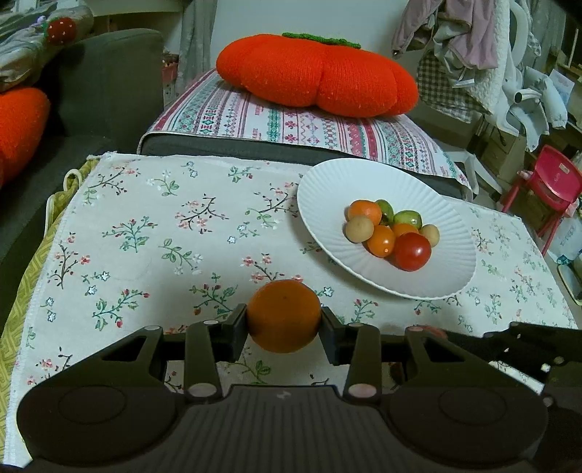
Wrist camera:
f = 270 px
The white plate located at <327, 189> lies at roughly 11.7 in from the camera.
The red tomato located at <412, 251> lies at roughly 9.3 in from the camera.
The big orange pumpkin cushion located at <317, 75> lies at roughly 12.6 in from the camera.
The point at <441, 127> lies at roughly 63.2 in from the camera.
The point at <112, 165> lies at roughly 10.8 in from the camera.
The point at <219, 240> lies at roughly 10.2 in from the camera.
